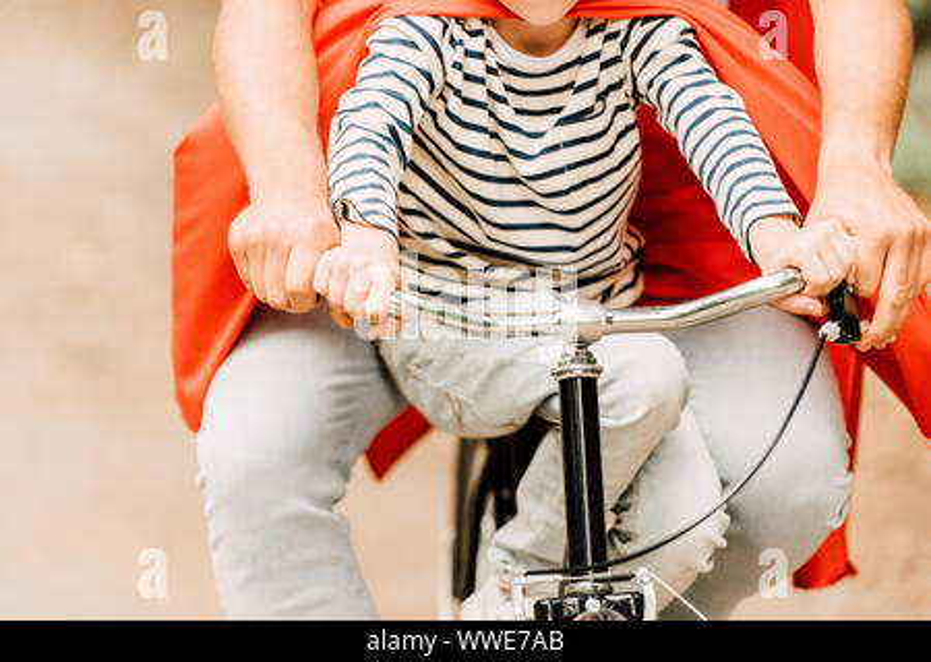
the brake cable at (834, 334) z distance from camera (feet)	5
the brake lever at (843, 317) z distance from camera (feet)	5
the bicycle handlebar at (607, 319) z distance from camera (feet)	5
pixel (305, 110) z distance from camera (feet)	6
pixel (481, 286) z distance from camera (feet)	6
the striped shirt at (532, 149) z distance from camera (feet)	6
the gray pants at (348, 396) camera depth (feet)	6
